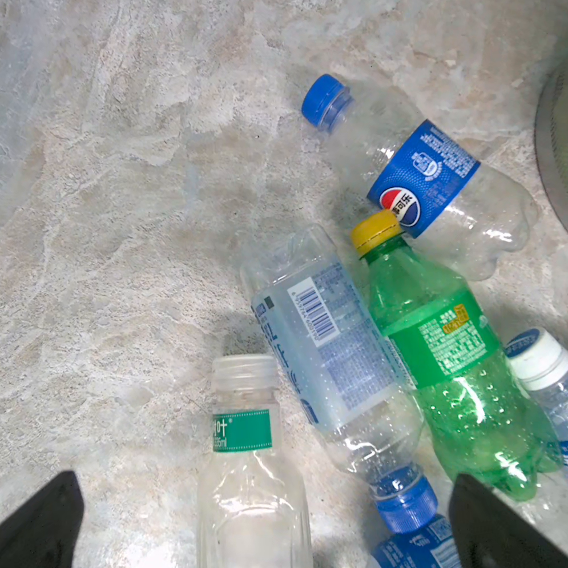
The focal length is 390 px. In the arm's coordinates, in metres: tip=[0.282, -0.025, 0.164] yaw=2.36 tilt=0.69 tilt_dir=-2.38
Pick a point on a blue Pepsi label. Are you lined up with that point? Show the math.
Blue Pepsi label: at (430, 168)
Where the gripper would land if it went straight down: (256, 419)
Gap right in the picture: about 0.100 m
Gap up in the picture: about 0.130 m
Picture right, in the arm's axes = (cos(yaw), sin(yaw)) = (cos(2.36), sin(2.36)) = (-0.710, 0.704)
Picture up, in the arm's axes = (-sin(yaw), cos(yaw)) = (-0.704, -0.710)
Move = gap right * picture right + gap up * picture up = 0.100 * (-0.710, 0.704) + 0.130 * (-0.704, -0.710) = (-0.163, -0.022) m
Target = tip + move = (0.282, -0.025) + (-0.163, -0.022) = (0.119, -0.047) m
Length of the move = sqrt((-0.163)^2 + (-0.022)^2) = 0.164 m
Lined up (within 0.02 m)? 0.164 >= 0.02, so no
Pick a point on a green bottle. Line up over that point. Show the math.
Green bottle: at (495, 441)
Where the gripper would land if it went straight down: (256, 419)
Gap right in the picture: about 0.123 m
Gap up in the picture: about -0.009 m
Picture right, in the arm's axes = (cos(yaw), sin(yaw)) = (cos(2.36), sin(2.36)) = (-0.710, 0.704)
Picture up, in the arm's axes = (-sin(yaw), cos(yaw)) = (-0.704, -0.710)
Move = gap right * picture right + gap up * picture up = 0.123 * (-0.710, 0.704) + (-0.009) * (-0.704, -0.710) = (-0.081, 0.093) m
Target = tip + move = (0.282, -0.025) + (-0.081, 0.093) = (0.201, 0.068) m
Length of the move = sqrt((-0.081)^2 + 0.093^2) = 0.123 m
Already lined up (within 0.02 m)? 0.123 >= 0.02, so no
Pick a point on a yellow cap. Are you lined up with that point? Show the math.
Yellow cap: at (377, 229)
Where the gripper would land if it went straight down: (256, 419)
Gap right in the picture: about 0.072 m
Gap up in the picture: about 0.101 m
Picture right, in the arm's axes = (cos(yaw), sin(yaw)) = (cos(2.36), sin(2.36)) = (-0.710, 0.704)
Picture up, in the arm's axes = (-sin(yaw), cos(yaw)) = (-0.704, -0.710)
Move = gap right * picture right + gap up * picture up = 0.072 * (-0.710, 0.704) + 0.101 * (-0.704, -0.710) = (-0.122, -0.021) m
Target = tip + move = (0.282, -0.025) + (-0.122, -0.021) = (0.160, -0.046) m
Length of the move = sqrt((-0.122)^2 + (-0.021)^2) = 0.124 m
Lined up (within 0.02 m)? 0.124 >= 0.02, so no
